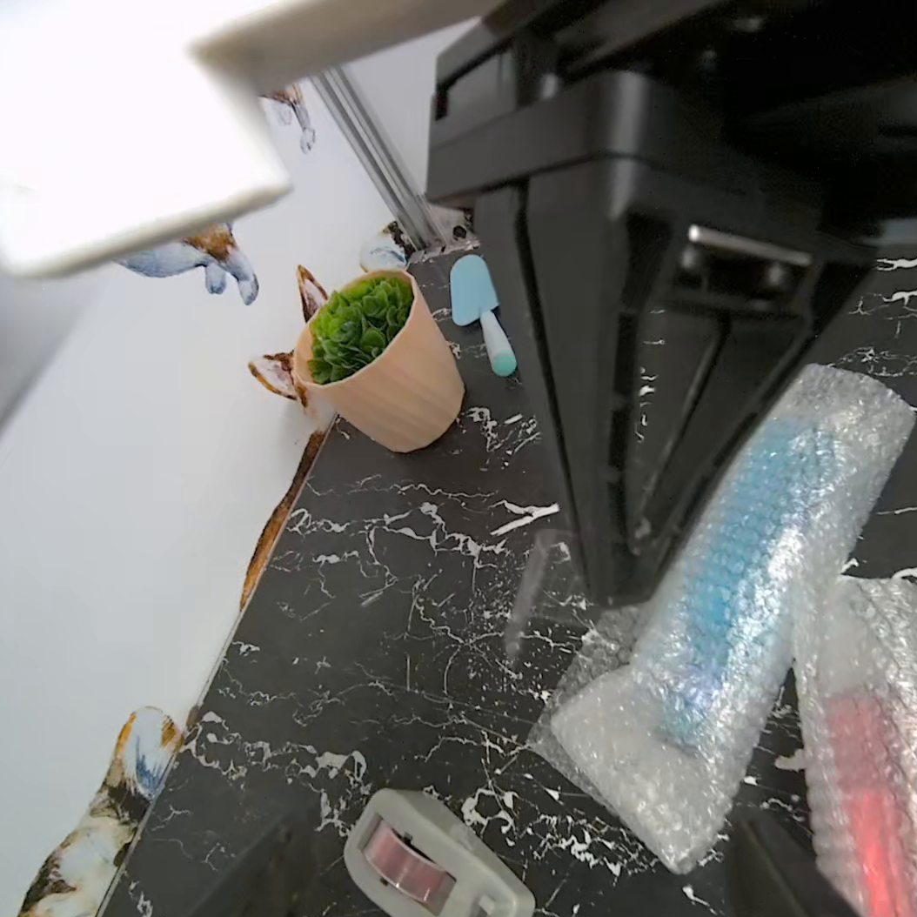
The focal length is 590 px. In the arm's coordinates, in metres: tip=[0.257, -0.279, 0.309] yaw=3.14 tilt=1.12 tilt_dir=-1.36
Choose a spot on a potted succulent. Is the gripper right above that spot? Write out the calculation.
Potted succulent: pixel (376, 362)
Going straight down, the gripper lands at: (742, 914)
Offset right in the image: about -0.202 m
Offset up in the image: about 0.361 m
Image right, in the arm's axes = (cos(yaw), sin(yaw)) = (cos(3.14), sin(3.14)) = (-1.000, 0.002)
Image up, in the arm's axes = (-sin(yaw), cos(yaw)) = (-0.002, -1.000)
Move = offset right * image right + offset up * image up = -0.202 * (-1.000, 0.002) + 0.361 * (-0.002, -1.000) = (0.201, -0.361) m
New position = tip + move = (0.257, -0.279) + (0.201, -0.361) = (0.458, -0.640) m
Distance to move = sqrt(0.201^2 + (-0.361)^2) = 0.413 m
Lined up (within 0.02 m)? 0.413 >= 0.02, so no
